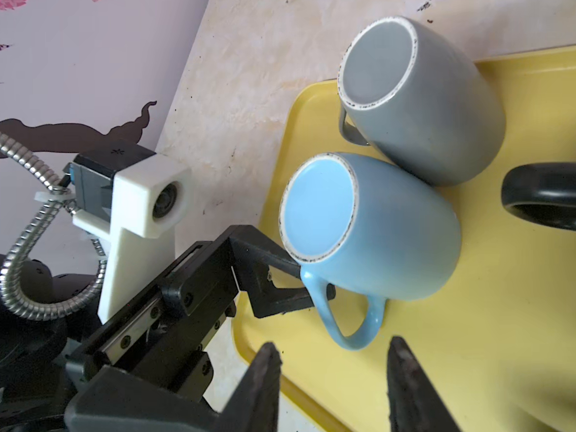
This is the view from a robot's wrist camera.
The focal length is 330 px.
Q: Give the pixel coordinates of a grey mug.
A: (418, 104)
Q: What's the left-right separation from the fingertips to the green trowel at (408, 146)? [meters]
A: The camera can't see the green trowel from here.
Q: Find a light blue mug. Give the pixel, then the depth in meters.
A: (362, 226), 0.164 m
